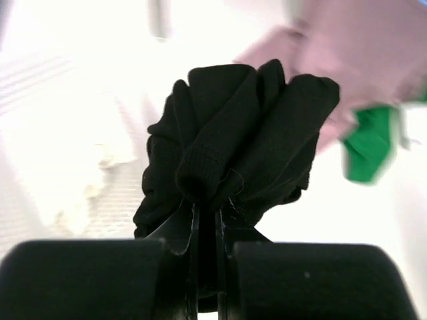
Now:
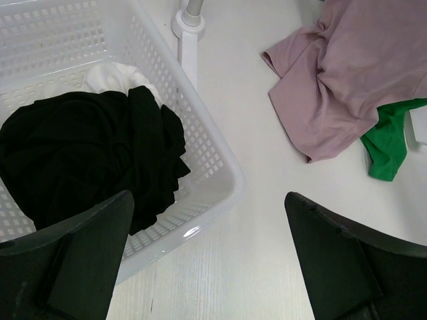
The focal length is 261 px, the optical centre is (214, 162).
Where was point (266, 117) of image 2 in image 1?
hidden
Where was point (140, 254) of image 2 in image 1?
hidden
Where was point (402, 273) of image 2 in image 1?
on the gripper
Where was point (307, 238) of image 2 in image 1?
on the gripper
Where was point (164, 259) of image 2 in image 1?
hidden
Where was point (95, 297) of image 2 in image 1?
on the gripper
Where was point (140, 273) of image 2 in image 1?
hidden
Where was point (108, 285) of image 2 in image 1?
on the gripper
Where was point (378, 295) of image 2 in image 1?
on the gripper
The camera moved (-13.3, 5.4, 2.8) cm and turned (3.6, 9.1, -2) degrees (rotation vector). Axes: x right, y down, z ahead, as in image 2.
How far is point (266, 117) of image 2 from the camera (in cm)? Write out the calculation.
Match in image 1: hidden, so can't triangulate
Depth by eye ≈ 48.5 cm
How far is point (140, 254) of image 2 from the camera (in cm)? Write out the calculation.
Match in image 1: hidden, so can't triangulate
Depth by eye ≈ 26.3 cm
